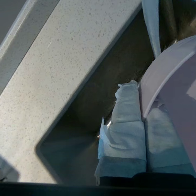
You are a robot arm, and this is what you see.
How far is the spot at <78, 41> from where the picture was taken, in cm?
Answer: 34.3 cm, roughly.
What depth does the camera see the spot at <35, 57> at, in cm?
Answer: Roughly 39.5 cm.
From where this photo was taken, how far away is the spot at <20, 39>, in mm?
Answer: I'd say 379 mm.
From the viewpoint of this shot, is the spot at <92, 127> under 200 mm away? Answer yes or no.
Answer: No
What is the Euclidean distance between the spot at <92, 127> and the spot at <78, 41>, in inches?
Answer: Estimated: 9.3 in.
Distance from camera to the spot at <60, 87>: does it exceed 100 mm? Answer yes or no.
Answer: Yes
